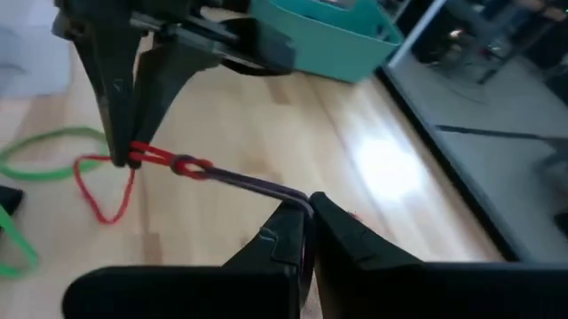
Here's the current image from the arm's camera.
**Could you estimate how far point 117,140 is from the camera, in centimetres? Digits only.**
15.1

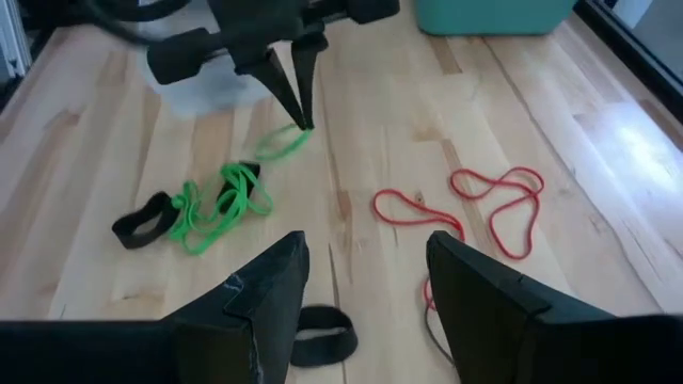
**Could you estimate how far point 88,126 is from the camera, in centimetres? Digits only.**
38.1

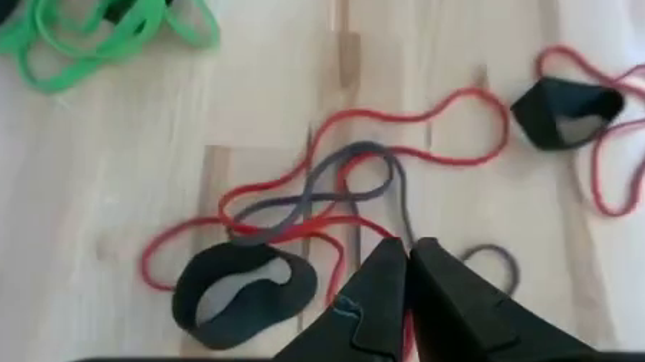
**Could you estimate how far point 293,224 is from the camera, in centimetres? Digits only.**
19.8

